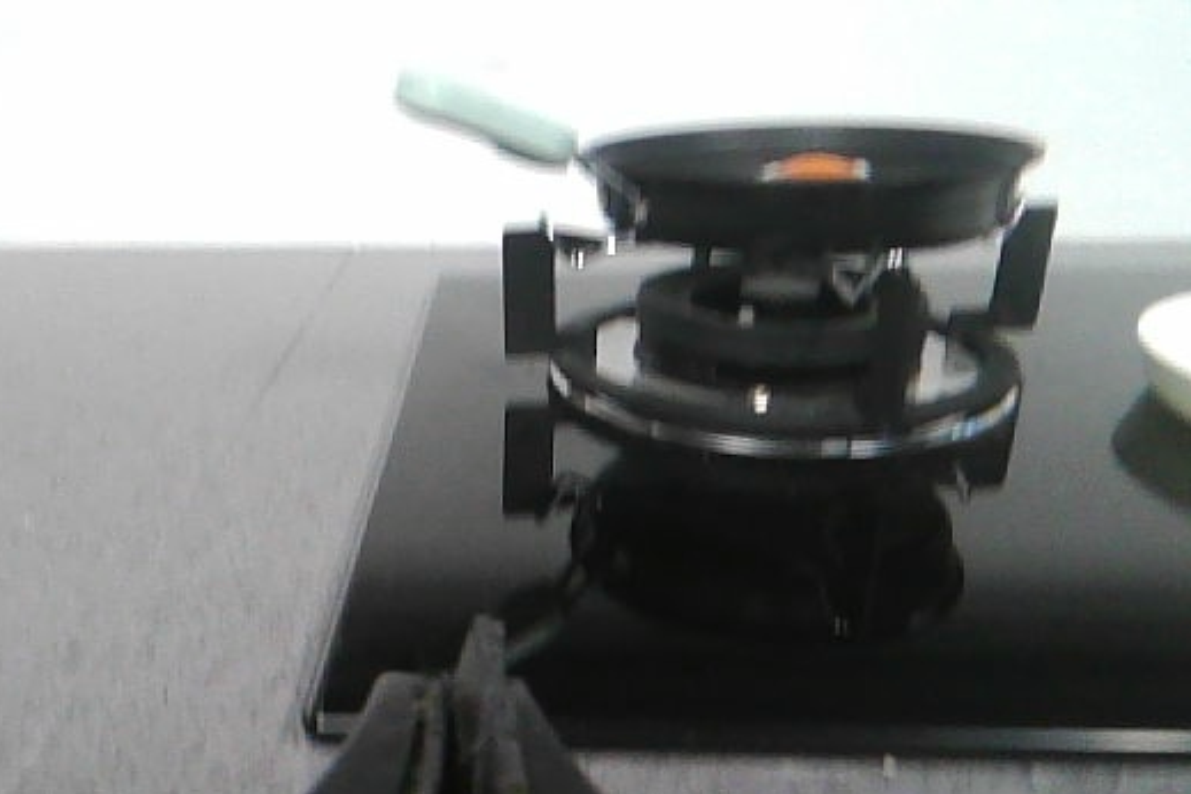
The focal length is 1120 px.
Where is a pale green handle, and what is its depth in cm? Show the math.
Location: (439, 97)
Opposite edges: (398, 81), (574, 152)
Apparent size = √((574 − 398)² + (152 − 81)²) = 190 px
Physical size ≈ 6.4 cm
Depth = focal length × physical size ÷ apparent size = 1120 × 6.4 ÷ 190 = 37.7 cm
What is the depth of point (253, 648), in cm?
28.7
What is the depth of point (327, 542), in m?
0.341
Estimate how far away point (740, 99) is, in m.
0.675
